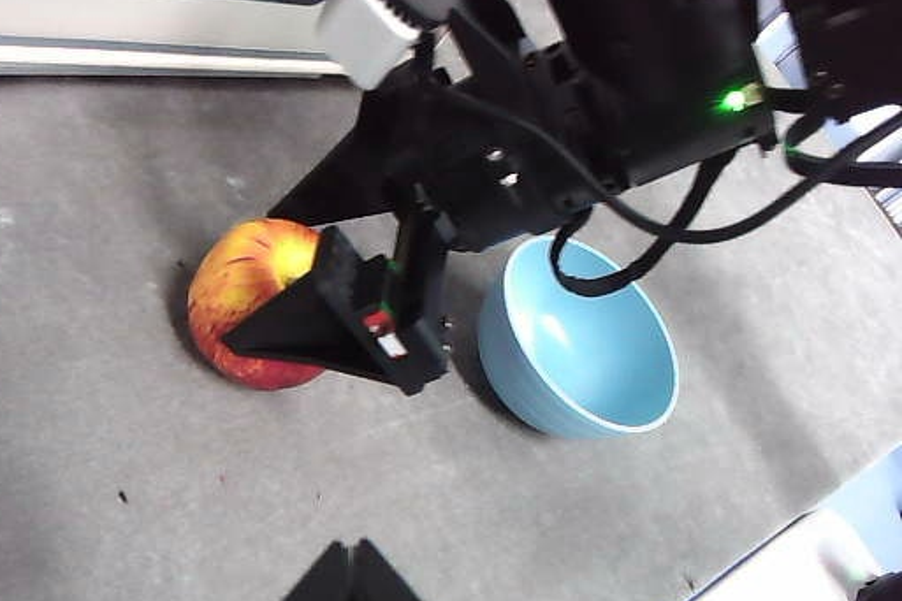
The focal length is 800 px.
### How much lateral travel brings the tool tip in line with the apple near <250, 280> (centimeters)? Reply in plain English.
4.3 cm left, roughly.

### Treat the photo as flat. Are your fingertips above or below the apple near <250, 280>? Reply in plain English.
The fingertips appear below the apple near <250, 280> in the photo.

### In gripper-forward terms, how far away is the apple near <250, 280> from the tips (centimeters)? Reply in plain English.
About 21.1 cm along the axis.

